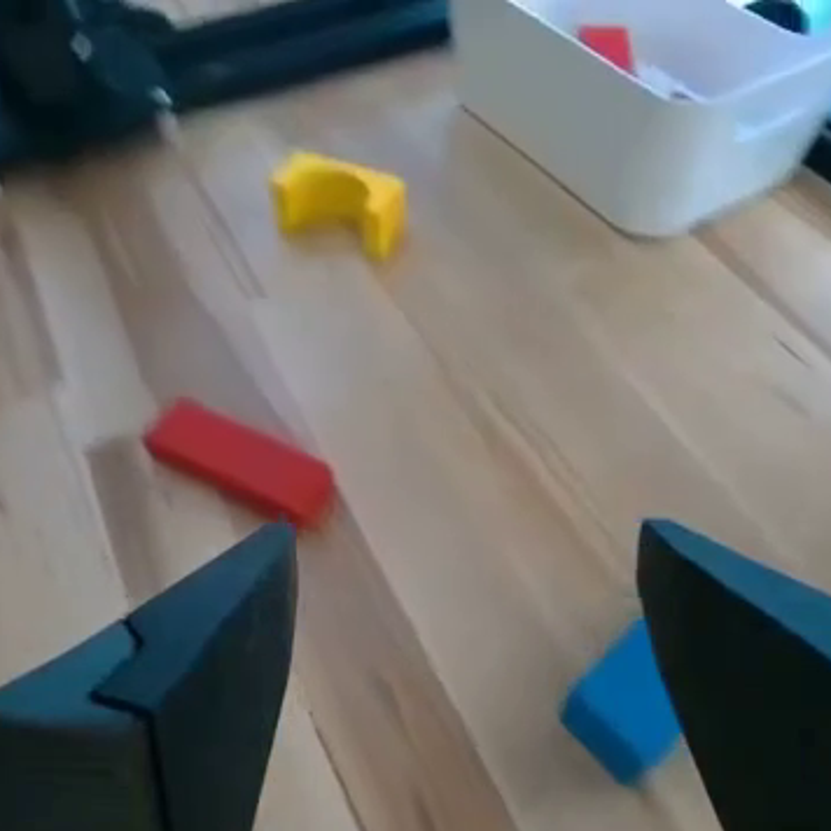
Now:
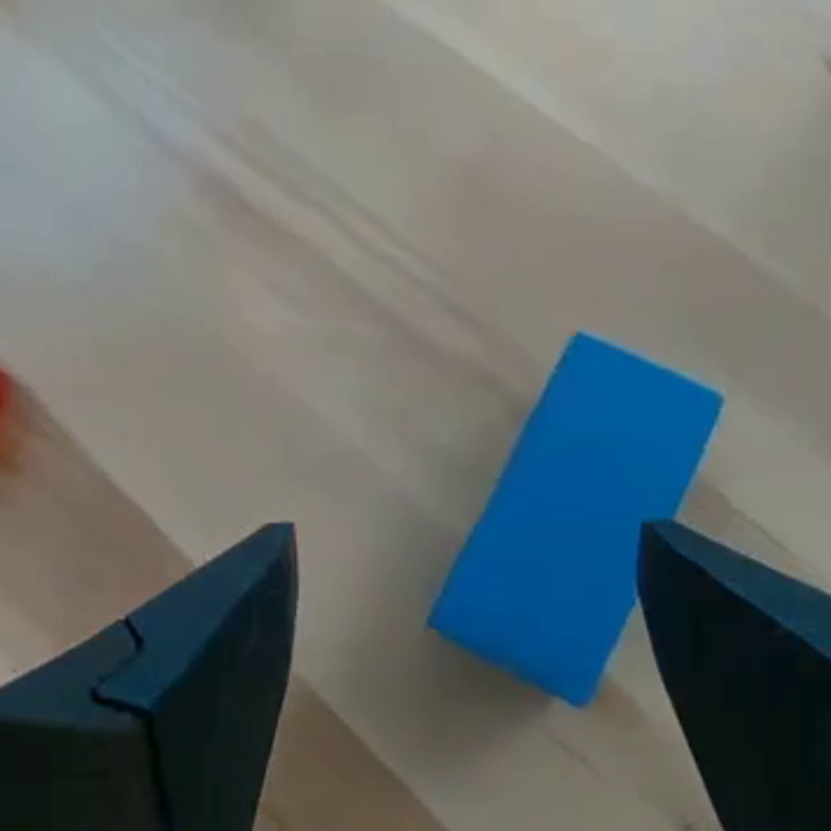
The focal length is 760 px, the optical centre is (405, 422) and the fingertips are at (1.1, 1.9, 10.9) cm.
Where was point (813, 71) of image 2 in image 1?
out of view
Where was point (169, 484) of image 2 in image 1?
[414, 583]
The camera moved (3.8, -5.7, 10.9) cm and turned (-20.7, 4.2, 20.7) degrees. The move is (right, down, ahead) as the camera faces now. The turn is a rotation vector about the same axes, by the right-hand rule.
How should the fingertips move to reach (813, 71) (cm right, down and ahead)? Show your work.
In image 1: out of view, so can't triangulate
Depth by eye: about 17.9 cm
Right of the camera: about 9.7 cm
Down from the camera: about -8.4 cm
From the fingertips = (right, down, depth) - fingertips = (9.7, -8.4, 17.9) - (1.1, 1.9, 10.9) = (8.6, -10.3, 7.0) cm
Is that point where the fingertips would close? no
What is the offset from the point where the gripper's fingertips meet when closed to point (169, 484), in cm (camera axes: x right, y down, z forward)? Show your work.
In image 1: (414, 583)
Lens distortion: small
Without the rotation = (414, 583) rotated by (20.7, -4.2, -20.7) degrees = (366, 308)
Parallax in x = 366 - 169 = 197 px
Pixels from centre = 366 - 405 = -39 px
Depth = (focal length * move right - pixels from centre * move ahead) / parallax = (760 * 3.8 - (-39) * 10.9) / 197 = (2888 - (-425.1)) / 197 = 3313.1 / 197 = 16.8 cm
Right of the camera = (x - centre x) * depth / focal length = (169 - 405) * 16.8 / 760 = -5.2 cm
Down from the camera = (y - centre y) * depth / focal length = (484 - 422) * 16.8 / 760 = 1.4 cm
From the fingertips = (right, down, depth) - fingertips = (-5.2, 1.4, 16.8) - (1.1, 1.9, 10.9) = (-6.3, -0.5, 5.9) cm
Is that point where the fingertips would close? no
